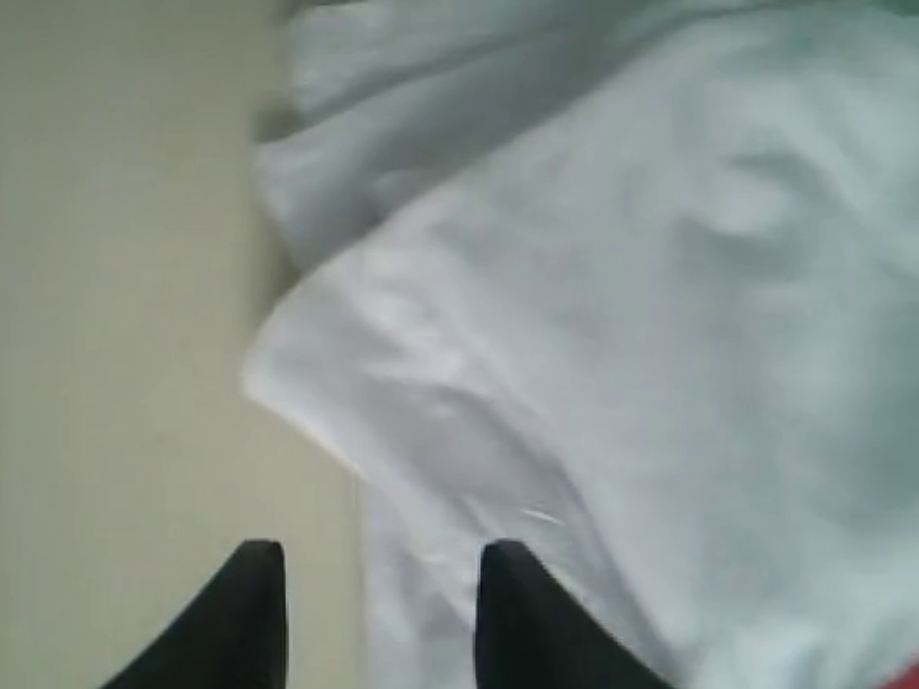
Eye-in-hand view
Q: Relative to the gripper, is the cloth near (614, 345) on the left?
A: no
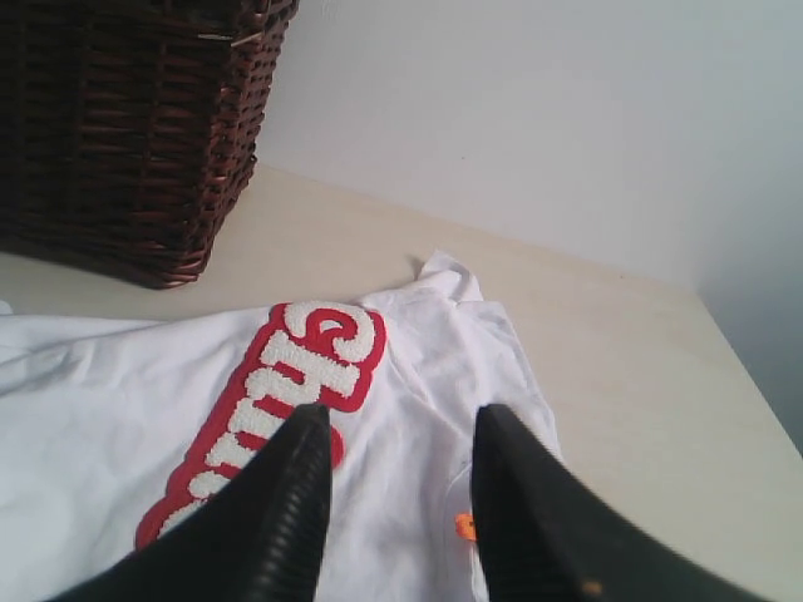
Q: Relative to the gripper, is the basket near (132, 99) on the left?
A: yes
